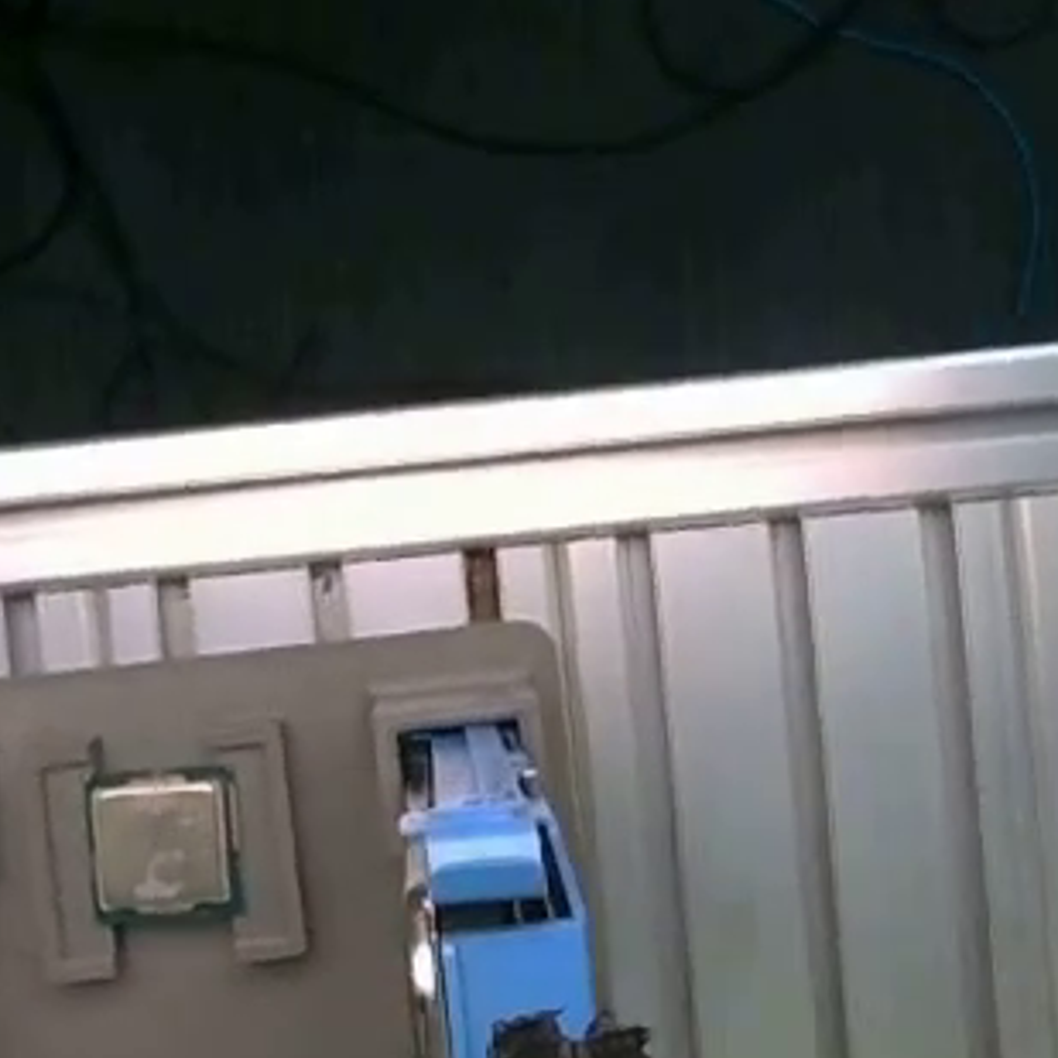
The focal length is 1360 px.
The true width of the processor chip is 1.3 inches.
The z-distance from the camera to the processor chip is 13.0 inches.
